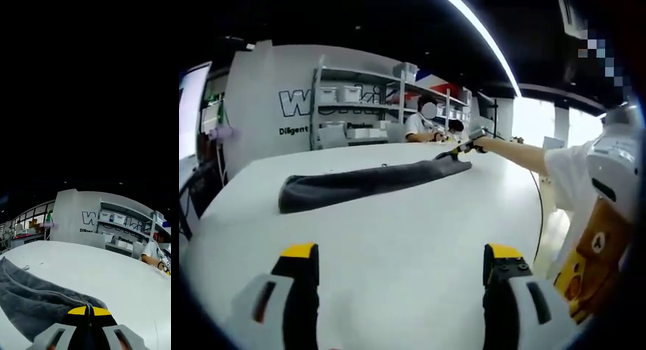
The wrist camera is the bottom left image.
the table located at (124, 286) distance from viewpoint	26 cm
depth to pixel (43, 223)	166 cm
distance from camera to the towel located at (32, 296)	15 cm
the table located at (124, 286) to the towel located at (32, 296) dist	32 cm
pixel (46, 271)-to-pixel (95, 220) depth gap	184 cm
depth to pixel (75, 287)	23 cm
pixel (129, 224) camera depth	191 cm
